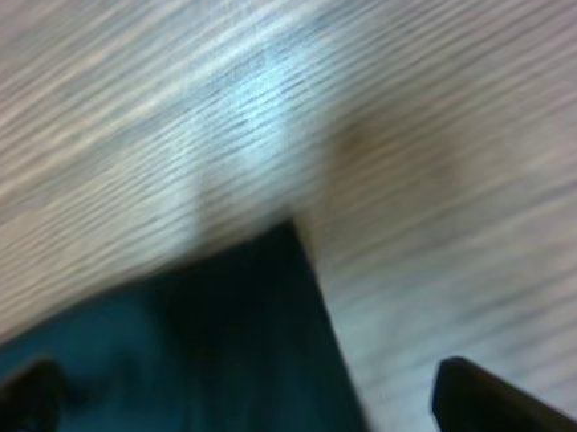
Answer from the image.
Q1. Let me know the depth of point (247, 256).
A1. 169 mm or so.

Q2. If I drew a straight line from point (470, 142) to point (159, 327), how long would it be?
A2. It comes to 140 mm.

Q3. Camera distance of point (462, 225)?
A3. Maybe 161 mm.

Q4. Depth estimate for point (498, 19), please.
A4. I'd say 146 mm.

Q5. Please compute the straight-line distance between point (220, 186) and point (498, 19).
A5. I'd say 108 mm.

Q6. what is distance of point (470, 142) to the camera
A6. Looks like 155 mm.

